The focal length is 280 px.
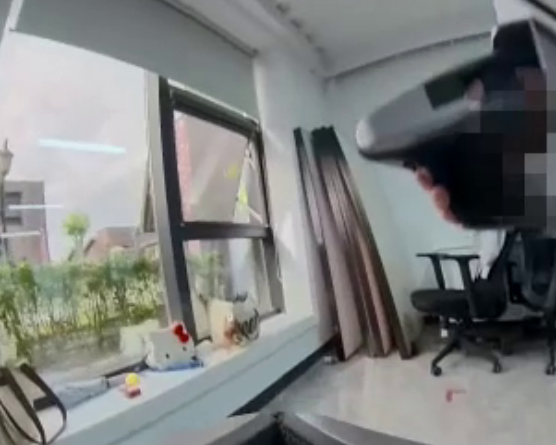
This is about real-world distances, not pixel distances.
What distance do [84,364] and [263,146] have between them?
1968mm

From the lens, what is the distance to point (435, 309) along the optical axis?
1637mm

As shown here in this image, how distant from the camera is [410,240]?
2.572 meters

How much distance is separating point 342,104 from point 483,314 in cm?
256.0

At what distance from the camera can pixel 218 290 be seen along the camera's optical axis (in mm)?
1551

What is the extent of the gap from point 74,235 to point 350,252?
70.28 inches

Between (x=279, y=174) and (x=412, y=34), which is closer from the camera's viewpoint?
(x=279, y=174)

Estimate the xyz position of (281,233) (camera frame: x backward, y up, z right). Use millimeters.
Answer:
(-2208, -85, 29)

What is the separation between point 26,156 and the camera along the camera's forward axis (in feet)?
3.157

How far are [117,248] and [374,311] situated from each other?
5.798 feet

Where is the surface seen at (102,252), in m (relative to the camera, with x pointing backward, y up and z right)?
(-1.194, -0.114, -0.830)

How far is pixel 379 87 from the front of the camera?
288.0 cm

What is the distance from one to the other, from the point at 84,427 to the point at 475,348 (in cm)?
218.3

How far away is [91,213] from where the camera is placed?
1186mm

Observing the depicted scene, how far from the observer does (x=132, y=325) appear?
1.225m

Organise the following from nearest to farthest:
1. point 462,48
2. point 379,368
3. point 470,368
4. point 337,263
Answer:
point 470,368
point 379,368
point 337,263
point 462,48

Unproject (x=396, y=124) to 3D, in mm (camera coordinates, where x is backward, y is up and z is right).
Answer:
(-221, 83, 96)

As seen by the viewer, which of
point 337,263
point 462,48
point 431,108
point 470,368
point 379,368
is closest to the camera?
point 431,108

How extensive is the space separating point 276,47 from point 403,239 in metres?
2.234

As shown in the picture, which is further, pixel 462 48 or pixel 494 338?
pixel 462 48

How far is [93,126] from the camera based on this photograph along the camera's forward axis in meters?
1.261

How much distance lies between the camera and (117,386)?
983mm

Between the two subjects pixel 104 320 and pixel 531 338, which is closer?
pixel 104 320
